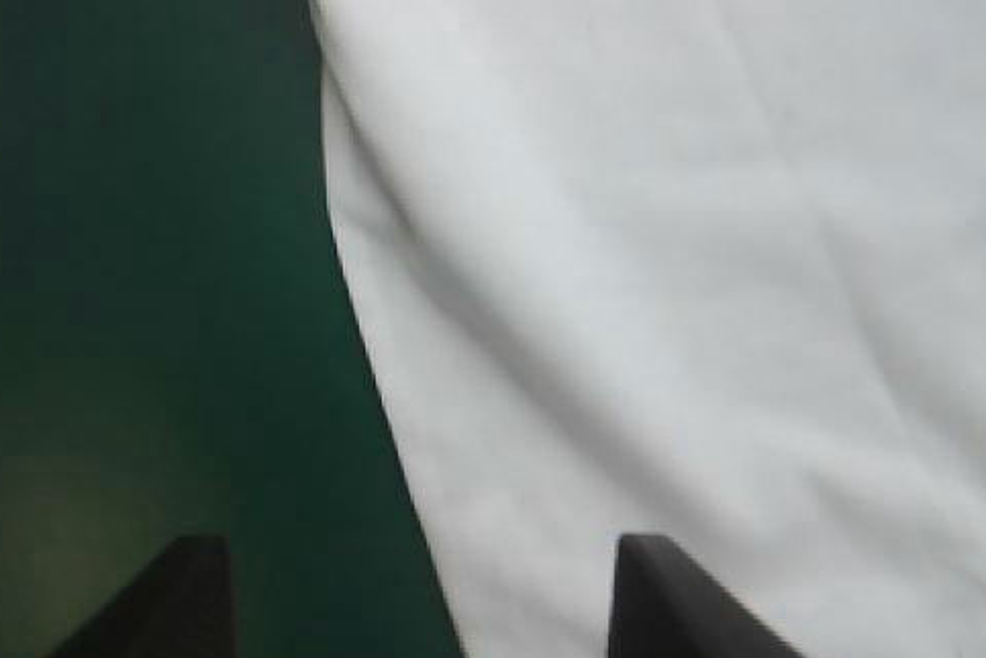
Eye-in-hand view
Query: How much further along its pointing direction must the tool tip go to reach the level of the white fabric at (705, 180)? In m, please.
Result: Estimated 0.129m.
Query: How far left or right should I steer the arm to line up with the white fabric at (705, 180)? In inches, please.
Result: 2.6in right or so.
